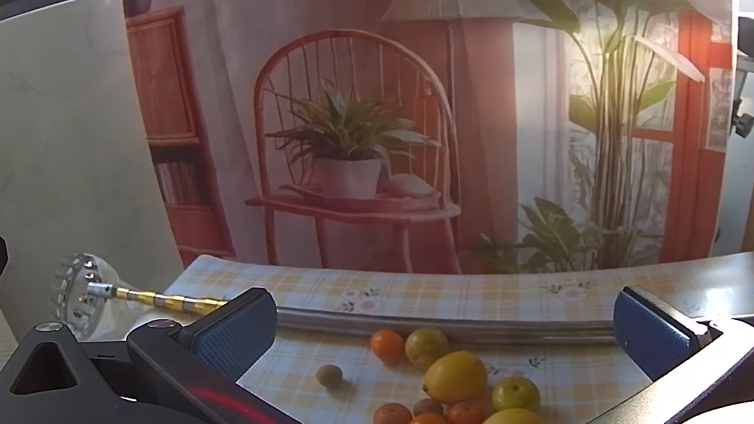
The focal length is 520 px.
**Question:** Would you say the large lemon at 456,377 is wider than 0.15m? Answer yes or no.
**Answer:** No

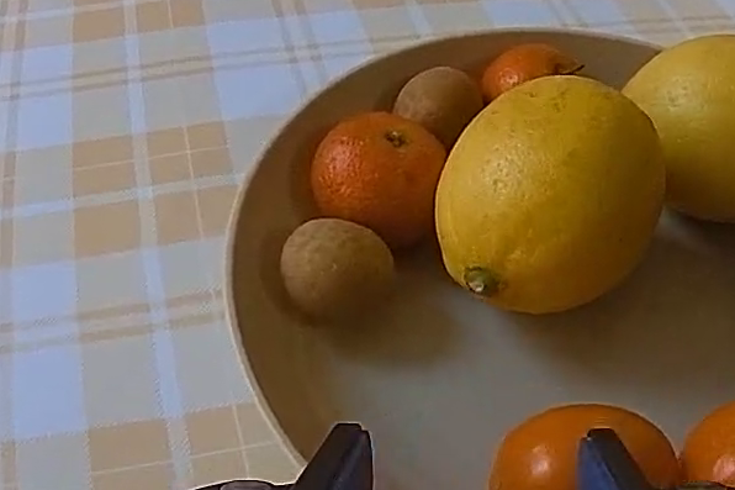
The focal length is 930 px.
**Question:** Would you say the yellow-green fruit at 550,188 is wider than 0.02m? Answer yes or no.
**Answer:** Yes

